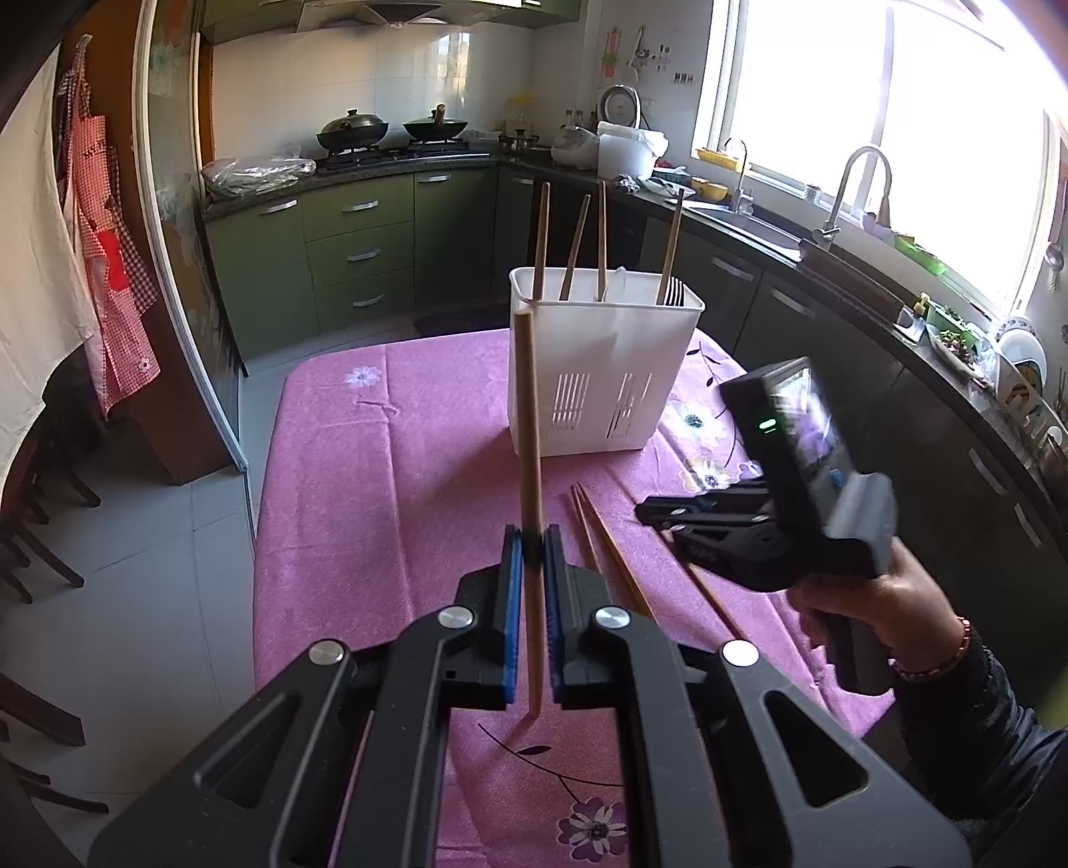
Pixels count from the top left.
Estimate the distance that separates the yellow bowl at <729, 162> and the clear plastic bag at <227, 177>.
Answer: 1922 mm.
